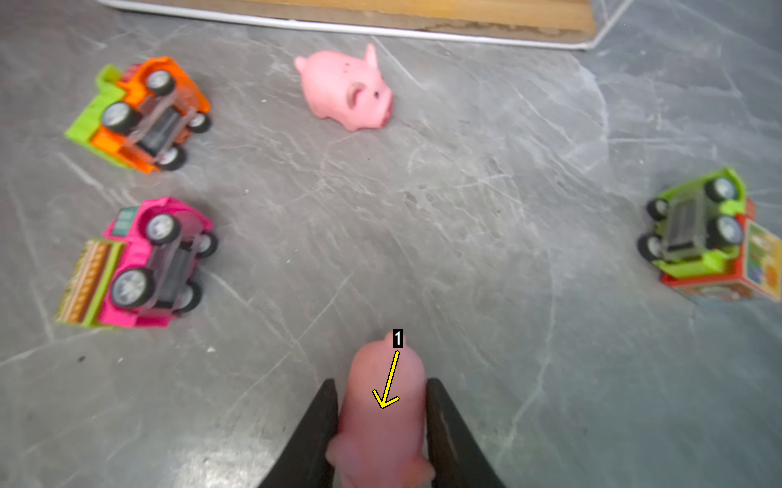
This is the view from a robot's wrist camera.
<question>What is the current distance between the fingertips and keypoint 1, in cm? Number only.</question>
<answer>1.3</answer>
